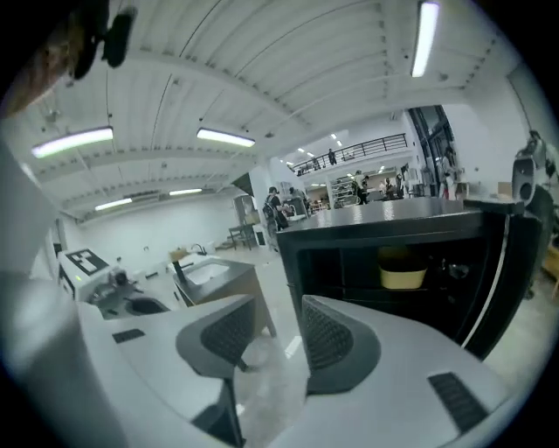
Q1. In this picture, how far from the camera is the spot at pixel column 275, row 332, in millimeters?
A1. 1046 mm.

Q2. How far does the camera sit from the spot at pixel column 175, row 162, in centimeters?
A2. 255.3 cm.

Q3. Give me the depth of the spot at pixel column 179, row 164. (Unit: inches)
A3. 105.6 in.

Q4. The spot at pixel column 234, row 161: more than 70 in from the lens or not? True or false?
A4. True.

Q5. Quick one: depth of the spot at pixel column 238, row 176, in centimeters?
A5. 442.0 cm.

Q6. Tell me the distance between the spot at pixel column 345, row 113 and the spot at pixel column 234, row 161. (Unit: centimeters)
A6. 303.2 cm.

